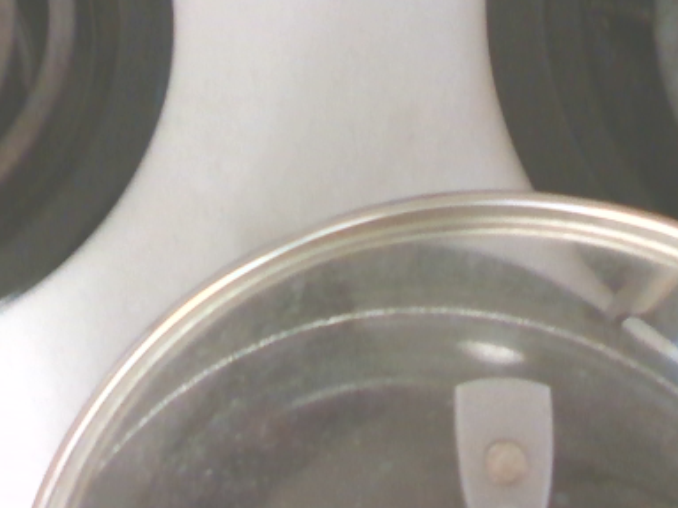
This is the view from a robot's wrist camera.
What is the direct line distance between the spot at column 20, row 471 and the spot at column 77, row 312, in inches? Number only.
1.8
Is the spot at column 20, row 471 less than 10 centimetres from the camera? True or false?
False
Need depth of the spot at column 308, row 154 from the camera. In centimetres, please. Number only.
30.6
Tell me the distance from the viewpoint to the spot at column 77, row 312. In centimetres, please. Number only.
29.8
